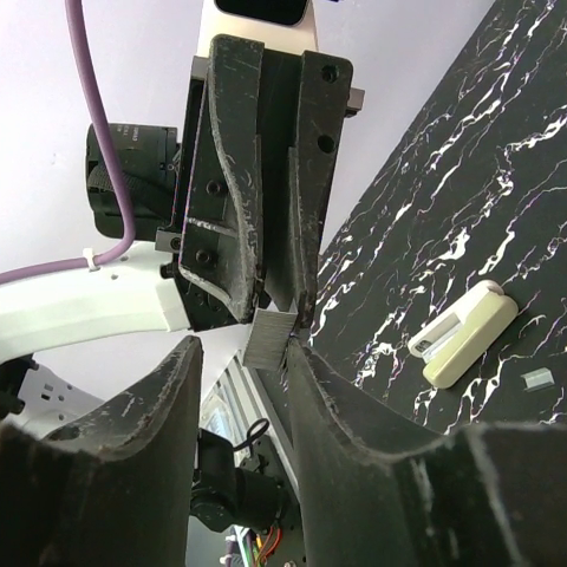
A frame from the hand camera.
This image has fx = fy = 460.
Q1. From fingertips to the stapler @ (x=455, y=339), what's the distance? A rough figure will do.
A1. 13 in.

